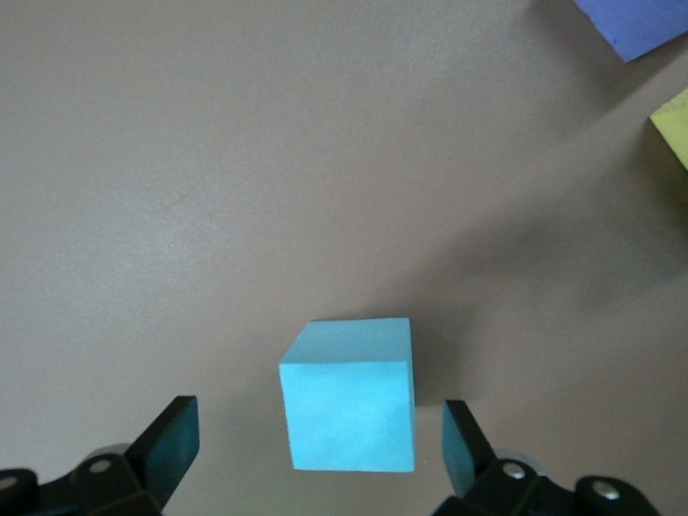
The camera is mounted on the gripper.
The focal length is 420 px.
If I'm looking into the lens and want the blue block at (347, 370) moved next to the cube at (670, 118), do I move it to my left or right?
left
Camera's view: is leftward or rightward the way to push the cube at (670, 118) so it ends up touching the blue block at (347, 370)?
leftward
